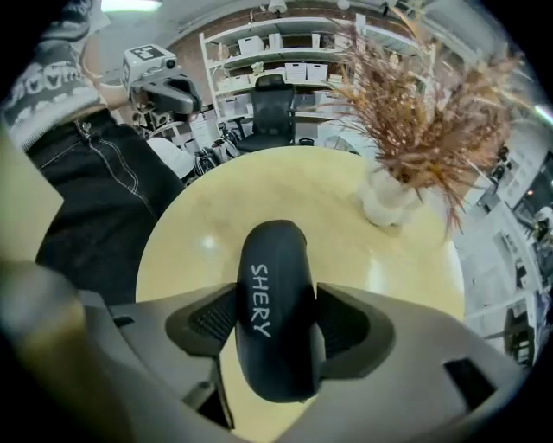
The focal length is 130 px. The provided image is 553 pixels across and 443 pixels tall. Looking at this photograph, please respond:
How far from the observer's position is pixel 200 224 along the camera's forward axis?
0.206 meters

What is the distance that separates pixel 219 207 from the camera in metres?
0.228

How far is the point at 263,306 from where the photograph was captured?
0.089 m

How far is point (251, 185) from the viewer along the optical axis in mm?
261

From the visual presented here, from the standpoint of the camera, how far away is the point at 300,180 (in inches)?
10.20

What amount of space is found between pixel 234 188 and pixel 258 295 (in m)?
0.221

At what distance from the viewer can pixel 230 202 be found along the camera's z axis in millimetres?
233

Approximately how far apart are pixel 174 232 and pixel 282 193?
0.212 metres

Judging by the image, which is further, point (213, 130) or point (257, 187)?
point (213, 130)

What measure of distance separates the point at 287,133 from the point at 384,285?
159.7 centimetres

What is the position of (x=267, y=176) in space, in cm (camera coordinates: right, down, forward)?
(-1.9, -9.2, 27.6)

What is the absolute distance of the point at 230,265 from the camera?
0.520ft

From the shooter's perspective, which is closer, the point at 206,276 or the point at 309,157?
the point at 206,276

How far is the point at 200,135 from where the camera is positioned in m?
1.798

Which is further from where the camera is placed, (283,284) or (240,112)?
(240,112)

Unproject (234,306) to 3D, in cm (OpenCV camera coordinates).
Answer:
(-3.5, 7.4, 9.5)

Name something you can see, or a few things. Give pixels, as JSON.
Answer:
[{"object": "glasses case", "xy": [275, 285]}]

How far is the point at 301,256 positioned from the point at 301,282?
23 millimetres
